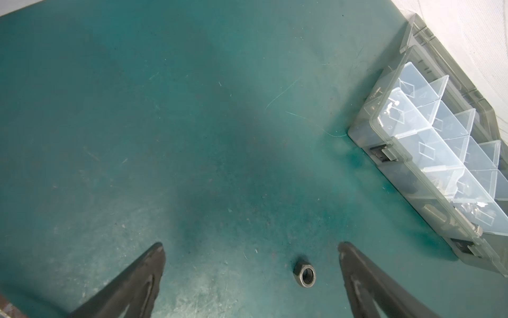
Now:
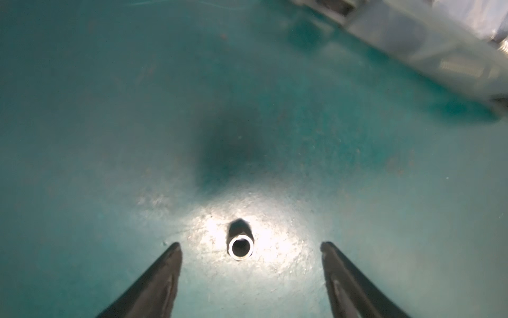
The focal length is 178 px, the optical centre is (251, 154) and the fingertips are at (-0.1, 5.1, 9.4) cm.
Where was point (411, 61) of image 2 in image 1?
[408, 198]
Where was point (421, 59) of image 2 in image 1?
[414, 199]
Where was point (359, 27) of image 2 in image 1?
[385, 169]
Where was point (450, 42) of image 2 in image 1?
[431, 196]
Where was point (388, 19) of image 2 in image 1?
[403, 172]
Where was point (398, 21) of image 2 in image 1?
[406, 175]
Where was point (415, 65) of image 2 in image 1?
[410, 202]
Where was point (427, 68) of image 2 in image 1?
[417, 206]
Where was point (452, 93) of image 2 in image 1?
[430, 227]
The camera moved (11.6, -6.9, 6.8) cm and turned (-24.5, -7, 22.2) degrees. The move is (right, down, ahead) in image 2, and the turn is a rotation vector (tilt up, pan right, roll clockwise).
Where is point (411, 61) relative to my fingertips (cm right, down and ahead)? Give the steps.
Match in image 1: (408, 198)
Lens distortion: small
Corrected for the turn = (408, 198) rotated by (24.5, 7, -22.2) degrees = (454, 42)
Parallax in x = 454 - 411 = 43 px
Pixels from centre = 454 - 251 = 203 px
Depth = (focal length * move right - pixels from centre * move ahead) / parallax = (178 * 11.6 - 203 * 6.8) / 43 = (2064.8 - 1380.4) / 43 = 684.4 / 43 = 15.9 cm
Right of the camera ≈ 14.4 cm
Down from the camera ≈ -7.7 cm
Offset = (right, down, depth) - fingertips = (14.4, -7.7, 15.9) - (-0.1, 5.1, 9.4) = (14.5, -12.8, 6.5) cm
Would the fingertips close on that exact spot? no
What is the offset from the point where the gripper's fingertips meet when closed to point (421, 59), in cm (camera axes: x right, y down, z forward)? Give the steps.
Match in image 1: (414, 199)
Lens distortion: small
Corrected for the turn = (414, 199) rotated by (24.5, 7, -22.2) degrees = (463, 40)
Parallax in x = 463 - 421 = 42 px
Pixels from centre = 463 - 251 = 212 px
Depth = (focal length * move right - pixels from centre * move ahead) / parallax = (178 * 11.6 - 212 * 6.8) / 42 = (2064.8 - 1441.6) / 42 = 623.2 / 42 = 14.8 cm
Right of the camera ≈ 14.2 cm
Down from the camera ≈ -7.3 cm
Offset = (right, down, depth) - fingertips = (14.2, -7.3, 14.8) - (-0.1, 5.1, 9.4) = (14.3, -12.4, 5.4) cm
Would the fingertips close on that exact spot? no
